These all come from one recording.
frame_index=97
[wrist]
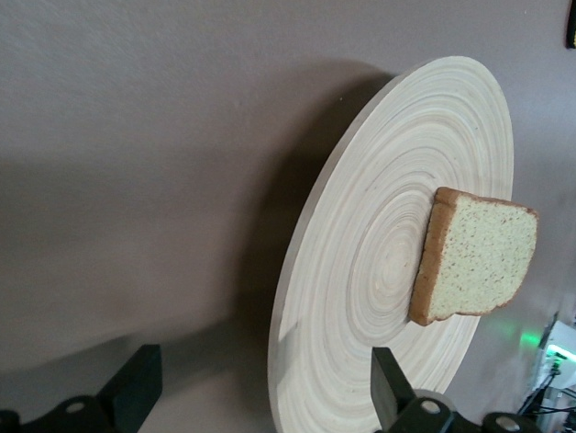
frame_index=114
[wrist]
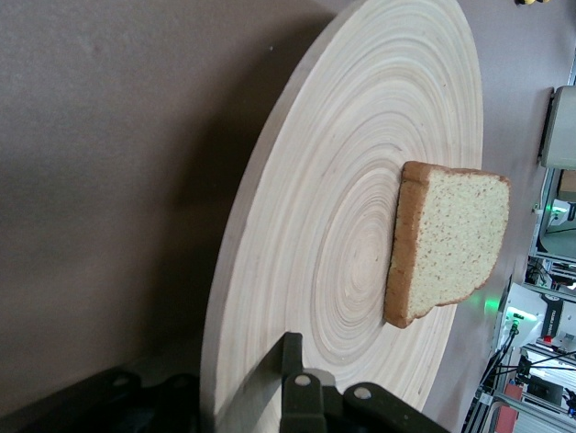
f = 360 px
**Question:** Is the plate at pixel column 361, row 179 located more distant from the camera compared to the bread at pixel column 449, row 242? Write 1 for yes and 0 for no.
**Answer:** 0

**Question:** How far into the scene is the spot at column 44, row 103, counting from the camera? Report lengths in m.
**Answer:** 0.090 m

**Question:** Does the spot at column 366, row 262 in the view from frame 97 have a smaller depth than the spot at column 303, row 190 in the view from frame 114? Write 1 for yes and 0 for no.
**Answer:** 0

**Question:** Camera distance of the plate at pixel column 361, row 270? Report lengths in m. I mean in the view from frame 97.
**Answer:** 0.242 m

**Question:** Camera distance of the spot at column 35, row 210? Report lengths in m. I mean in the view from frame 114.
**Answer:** 0.093 m

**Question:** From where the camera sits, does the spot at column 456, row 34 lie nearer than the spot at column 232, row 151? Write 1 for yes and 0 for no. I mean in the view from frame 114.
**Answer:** 0

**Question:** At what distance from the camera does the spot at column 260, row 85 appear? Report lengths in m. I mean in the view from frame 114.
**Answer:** 0.147 m

